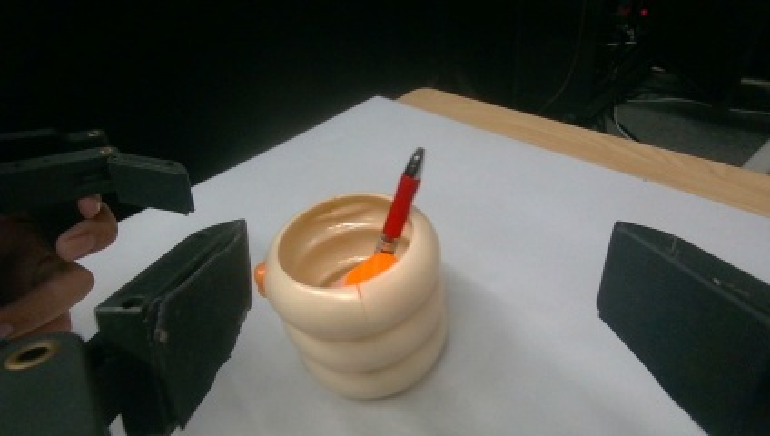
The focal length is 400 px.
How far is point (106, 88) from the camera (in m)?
0.760
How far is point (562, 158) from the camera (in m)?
0.418
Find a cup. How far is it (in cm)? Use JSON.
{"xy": [364, 327], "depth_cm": 19.6}
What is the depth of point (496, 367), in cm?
25.3
